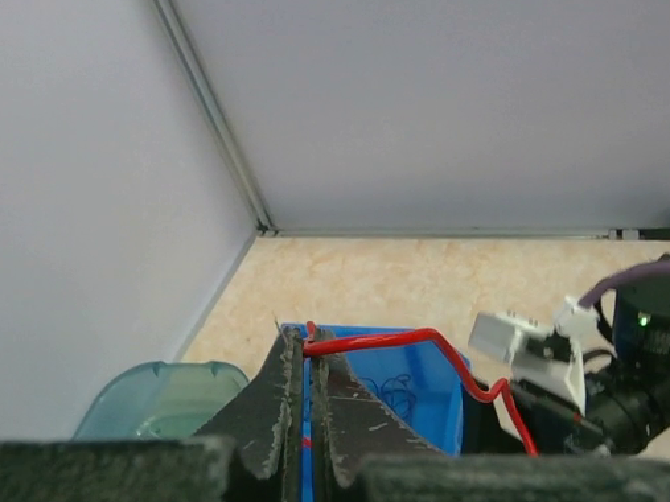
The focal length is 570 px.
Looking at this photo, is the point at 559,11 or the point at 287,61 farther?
the point at 287,61

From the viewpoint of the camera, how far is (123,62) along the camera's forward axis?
83.6 centimetres

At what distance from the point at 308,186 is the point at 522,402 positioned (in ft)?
2.488

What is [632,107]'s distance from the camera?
0.792m

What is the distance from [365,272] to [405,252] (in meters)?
0.075

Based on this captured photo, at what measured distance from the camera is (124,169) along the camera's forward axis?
0.845 meters

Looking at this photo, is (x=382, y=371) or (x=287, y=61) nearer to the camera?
(x=382, y=371)

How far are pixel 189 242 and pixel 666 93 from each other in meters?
0.745

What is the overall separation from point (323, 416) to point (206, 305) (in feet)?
3.124

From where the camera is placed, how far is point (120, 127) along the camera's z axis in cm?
83.5

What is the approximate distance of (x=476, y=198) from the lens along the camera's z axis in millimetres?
976

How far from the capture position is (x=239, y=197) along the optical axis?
1.120m

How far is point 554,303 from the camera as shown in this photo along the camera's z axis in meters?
0.800

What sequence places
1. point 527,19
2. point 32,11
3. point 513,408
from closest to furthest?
point 513,408, point 32,11, point 527,19

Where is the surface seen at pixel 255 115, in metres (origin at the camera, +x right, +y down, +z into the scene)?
(-0.141, -0.238, 1.008)

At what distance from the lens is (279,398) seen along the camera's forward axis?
0.094m

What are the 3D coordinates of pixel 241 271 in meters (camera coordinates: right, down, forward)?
(-0.176, 0.038, 1.055)

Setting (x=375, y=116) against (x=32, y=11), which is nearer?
(x=32, y=11)

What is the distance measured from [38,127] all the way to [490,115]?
2.062 ft

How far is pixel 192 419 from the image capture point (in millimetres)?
822

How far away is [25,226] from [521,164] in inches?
28.15

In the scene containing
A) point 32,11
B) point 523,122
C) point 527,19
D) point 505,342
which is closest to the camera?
point 505,342

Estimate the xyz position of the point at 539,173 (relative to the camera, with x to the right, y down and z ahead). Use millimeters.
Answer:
(316, -119, 904)
